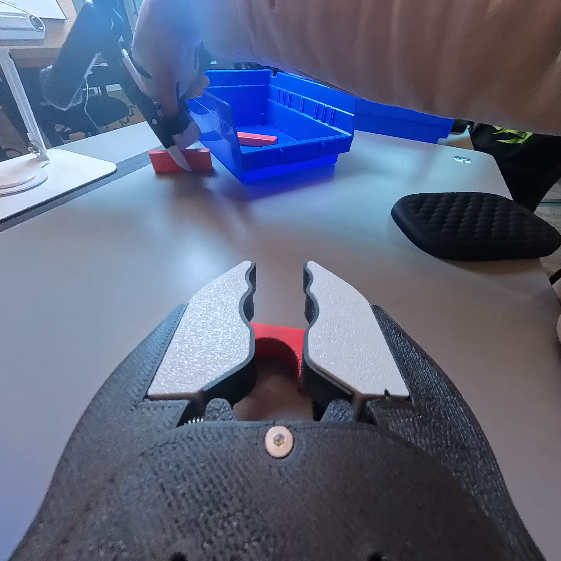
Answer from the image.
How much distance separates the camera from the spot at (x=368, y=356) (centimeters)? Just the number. 7.3
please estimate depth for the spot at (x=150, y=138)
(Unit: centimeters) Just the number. 48.2
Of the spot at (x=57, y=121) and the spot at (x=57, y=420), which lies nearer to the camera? spot at (x=57, y=420)
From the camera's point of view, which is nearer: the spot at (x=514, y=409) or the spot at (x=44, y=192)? spot at (x=514, y=409)
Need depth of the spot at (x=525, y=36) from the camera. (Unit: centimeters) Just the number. 17.7
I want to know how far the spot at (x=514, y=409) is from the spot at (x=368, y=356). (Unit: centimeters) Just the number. 17.1
